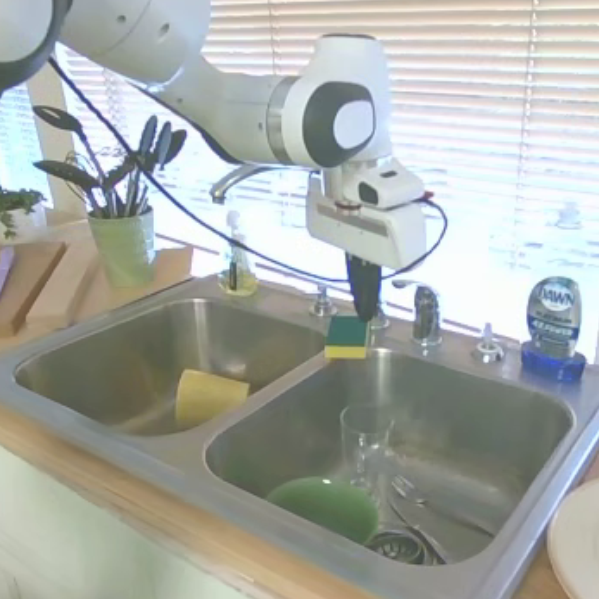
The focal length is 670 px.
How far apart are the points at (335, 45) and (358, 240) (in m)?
0.224
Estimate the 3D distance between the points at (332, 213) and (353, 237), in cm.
4.9
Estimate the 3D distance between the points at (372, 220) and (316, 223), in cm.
12.0
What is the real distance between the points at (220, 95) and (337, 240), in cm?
23.8
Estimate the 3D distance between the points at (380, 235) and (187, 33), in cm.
34.6
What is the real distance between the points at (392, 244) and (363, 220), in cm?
5.9
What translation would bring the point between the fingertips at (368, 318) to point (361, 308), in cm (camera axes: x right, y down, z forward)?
-1.0, -1.3, -1.6
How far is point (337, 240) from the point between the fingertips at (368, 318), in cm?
11.3
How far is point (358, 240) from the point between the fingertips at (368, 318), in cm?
12.1
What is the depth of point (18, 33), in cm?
33.6
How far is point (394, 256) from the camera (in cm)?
77.5
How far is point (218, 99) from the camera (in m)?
0.698
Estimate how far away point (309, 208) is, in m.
0.889
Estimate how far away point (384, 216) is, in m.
0.753
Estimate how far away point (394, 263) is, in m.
0.780
